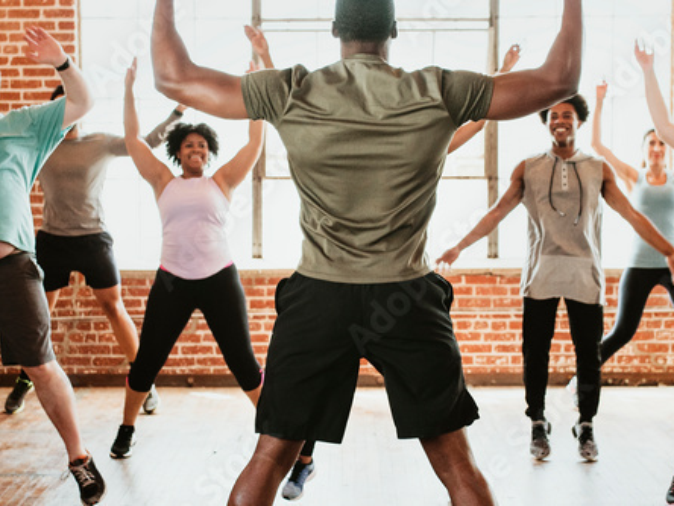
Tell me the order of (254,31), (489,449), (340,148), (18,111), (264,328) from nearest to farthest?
(340,148) < (254,31) < (18,111) < (489,449) < (264,328)

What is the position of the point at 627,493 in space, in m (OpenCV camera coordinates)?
(1.12, 0.92, 4.23)

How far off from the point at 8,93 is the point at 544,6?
10.5 feet

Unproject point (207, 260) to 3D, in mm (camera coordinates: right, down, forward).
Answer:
(-532, 31, 4506)

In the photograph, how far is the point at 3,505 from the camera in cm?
407

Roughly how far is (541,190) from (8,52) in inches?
134

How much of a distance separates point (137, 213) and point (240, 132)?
79 centimetres

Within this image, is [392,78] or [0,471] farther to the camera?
[0,471]

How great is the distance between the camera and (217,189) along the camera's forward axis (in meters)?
4.66

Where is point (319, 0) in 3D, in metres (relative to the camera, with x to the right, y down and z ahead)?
(-0.10, -1.51, 6.57)

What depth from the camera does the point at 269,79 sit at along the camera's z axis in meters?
2.41

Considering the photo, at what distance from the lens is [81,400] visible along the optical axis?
20.2 feet

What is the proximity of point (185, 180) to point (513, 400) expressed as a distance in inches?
95.8

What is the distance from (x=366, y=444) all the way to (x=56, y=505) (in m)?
1.54

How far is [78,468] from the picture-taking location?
3.98 metres

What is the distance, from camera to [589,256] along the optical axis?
15.1ft

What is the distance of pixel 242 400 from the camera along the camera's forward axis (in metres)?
6.12

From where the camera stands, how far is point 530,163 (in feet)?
15.4

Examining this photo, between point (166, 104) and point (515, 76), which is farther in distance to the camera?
point (166, 104)

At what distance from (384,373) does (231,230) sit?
430cm

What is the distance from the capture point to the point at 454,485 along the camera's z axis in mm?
2484

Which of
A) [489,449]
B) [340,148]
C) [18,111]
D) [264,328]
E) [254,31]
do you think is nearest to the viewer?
[340,148]

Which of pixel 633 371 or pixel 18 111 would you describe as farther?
pixel 633 371
